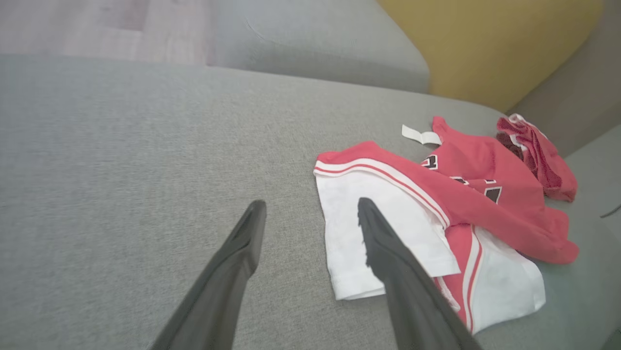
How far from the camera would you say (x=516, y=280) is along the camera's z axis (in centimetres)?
23.6

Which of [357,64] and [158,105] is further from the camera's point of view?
[357,64]

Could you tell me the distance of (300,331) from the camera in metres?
0.17

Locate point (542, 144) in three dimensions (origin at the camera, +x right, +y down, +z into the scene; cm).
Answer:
(38.7, -6.8, 37.9)

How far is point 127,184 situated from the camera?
18.7 cm

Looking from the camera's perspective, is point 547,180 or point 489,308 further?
point 547,180

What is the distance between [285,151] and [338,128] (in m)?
0.09

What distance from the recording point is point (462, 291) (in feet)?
0.72

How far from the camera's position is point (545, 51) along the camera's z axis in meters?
0.59

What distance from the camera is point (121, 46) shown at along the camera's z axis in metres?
0.81

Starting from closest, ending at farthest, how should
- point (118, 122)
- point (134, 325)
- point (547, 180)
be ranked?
point (134, 325) < point (118, 122) < point (547, 180)

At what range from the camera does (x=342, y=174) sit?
0.767 feet

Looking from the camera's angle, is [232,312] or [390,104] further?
[390,104]

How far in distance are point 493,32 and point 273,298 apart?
2.614ft

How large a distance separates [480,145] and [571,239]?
0.21 m

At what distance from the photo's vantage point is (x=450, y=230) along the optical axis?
24.2 cm

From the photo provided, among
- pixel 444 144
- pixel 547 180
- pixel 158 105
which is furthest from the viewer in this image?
pixel 547 180

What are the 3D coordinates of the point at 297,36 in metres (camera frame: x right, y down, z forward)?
(-0.028, -0.324, 0.511)

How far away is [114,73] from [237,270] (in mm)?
313

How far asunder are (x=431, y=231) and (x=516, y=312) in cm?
13.8

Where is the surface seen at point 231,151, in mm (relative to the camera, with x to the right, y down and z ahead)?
(-78, -33, 234)

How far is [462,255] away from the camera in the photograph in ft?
0.75

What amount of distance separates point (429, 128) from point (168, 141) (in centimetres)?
37.0
